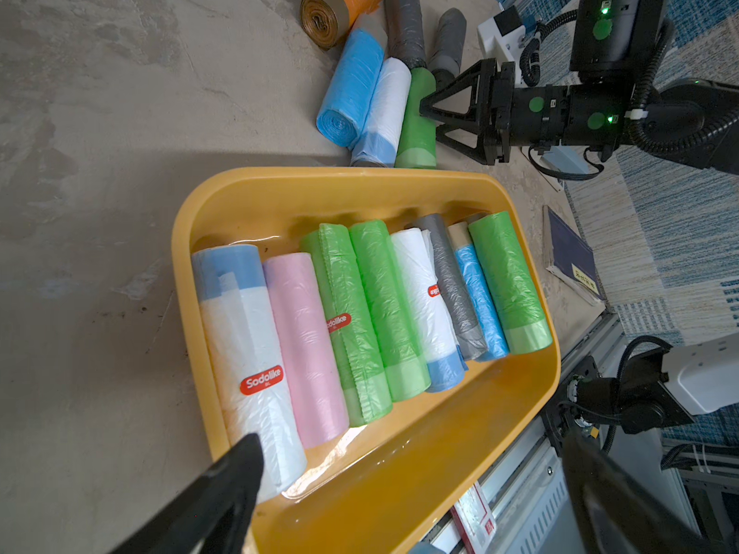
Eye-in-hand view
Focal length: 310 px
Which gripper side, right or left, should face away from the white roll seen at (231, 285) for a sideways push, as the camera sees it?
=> right
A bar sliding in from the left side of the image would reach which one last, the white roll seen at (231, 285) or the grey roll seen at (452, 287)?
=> the grey roll
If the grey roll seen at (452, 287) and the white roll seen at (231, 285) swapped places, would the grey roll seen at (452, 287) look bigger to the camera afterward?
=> yes
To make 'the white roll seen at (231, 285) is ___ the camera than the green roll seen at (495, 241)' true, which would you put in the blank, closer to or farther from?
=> closer to
